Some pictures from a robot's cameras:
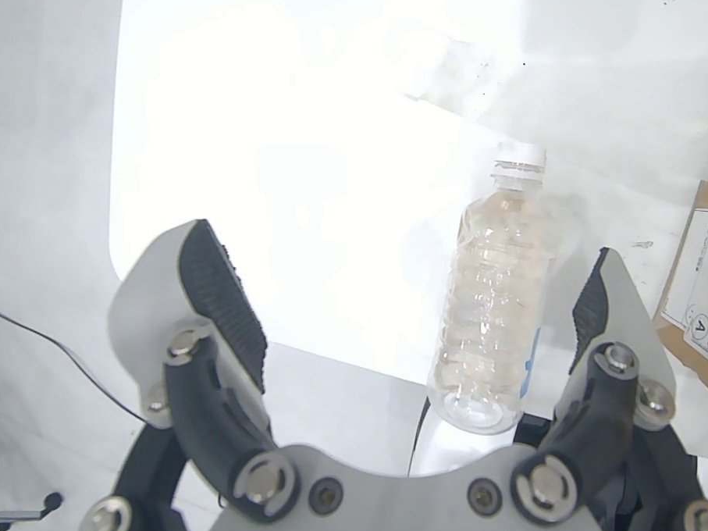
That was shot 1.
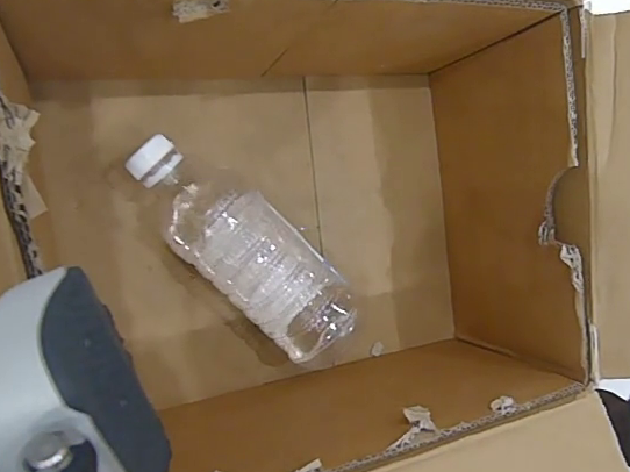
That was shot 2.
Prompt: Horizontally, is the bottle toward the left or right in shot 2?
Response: left

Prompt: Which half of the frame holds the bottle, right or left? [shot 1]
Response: right

